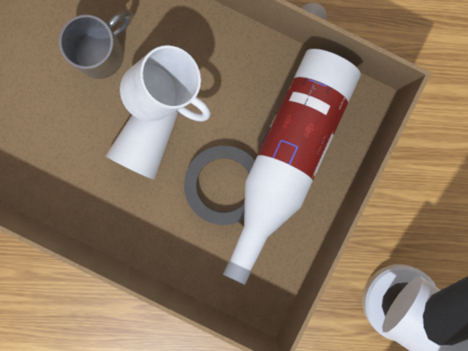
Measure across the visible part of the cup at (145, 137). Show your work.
True size ≈ 6.3 cm
Endpoints: (122, 128), (166, 146)
Apparent size = √((166 - 122)² + (146 - 128)²) = 48 px
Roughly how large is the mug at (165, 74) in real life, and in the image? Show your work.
True size ≈ 8.8 cm
Endpoints: (165, 46), (165, 116)
Apparent size = 116 - 46 = 70 px
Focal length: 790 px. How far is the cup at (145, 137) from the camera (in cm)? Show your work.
Distance from the camera = focal length · true size / apparent size = 790 · 6.3 / 48 = 103.7 cm
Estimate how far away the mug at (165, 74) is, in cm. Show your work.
Distance from the camera = focal length · true size / apparent size = 790 · 8.8 / 70 = 99.3 cm
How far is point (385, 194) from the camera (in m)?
1.125
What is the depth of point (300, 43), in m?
1.124
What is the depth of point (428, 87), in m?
1.126
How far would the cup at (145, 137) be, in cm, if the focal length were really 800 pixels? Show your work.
Distance from the camera = focal length · true size / apparent size = 800 · 6.3 / 48 = 105.0 cm
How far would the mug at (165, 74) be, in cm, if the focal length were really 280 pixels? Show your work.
Distance from the camera = focal length · true size / apparent size = 280 · 8.8 / 70 = 35.2 cm
